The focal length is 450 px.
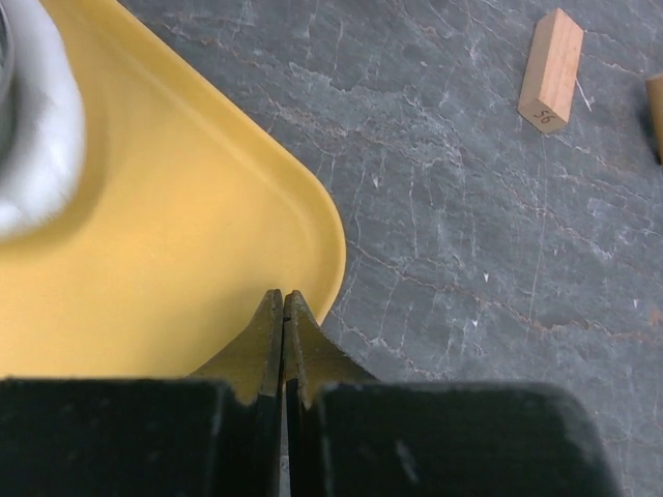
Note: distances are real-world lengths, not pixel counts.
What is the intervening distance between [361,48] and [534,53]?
0.125 meters

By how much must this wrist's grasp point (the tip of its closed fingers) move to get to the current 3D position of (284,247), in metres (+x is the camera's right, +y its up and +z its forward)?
(-0.002, 0.017, 0.016)

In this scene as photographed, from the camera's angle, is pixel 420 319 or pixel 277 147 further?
pixel 420 319

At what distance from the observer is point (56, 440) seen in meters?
0.030

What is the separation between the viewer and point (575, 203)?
27.0 cm

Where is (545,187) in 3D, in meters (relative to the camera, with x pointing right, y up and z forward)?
(0.117, 0.033, 0.258)

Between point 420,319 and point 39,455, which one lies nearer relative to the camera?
point 39,455

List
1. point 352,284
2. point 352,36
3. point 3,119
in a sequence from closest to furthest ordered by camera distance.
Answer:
point 3,119
point 352,284
point 352,36

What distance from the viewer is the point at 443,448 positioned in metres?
0.032

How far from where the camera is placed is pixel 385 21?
22.0 cm

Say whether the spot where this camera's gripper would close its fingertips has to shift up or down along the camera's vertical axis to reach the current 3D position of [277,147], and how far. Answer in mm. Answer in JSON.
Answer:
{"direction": "up", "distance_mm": 54}

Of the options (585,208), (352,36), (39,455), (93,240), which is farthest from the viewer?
(585,208)

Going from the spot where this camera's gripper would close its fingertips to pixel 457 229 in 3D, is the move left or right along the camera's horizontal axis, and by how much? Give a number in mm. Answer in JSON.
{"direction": "right", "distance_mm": 74}

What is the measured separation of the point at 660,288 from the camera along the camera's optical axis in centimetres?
29.7

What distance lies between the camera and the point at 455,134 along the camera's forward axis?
0.229 m

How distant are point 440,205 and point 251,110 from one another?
9.8 cm

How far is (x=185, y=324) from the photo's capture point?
141 millimetres

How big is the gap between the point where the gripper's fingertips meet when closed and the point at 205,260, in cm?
3.0

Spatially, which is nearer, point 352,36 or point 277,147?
point 277,147

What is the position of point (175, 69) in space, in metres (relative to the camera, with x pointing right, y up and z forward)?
(-0.054, 0.062, 0.149)

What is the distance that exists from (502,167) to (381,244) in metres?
0.095

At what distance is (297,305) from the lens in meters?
0.124

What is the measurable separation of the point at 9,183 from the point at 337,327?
11.7 centimetres

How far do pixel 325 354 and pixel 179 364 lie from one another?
2.67 inches

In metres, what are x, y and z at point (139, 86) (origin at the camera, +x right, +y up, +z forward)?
(-0.066, 0.056, 0.148)

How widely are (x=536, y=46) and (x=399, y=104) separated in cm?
12.0

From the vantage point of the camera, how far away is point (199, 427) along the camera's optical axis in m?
0.032
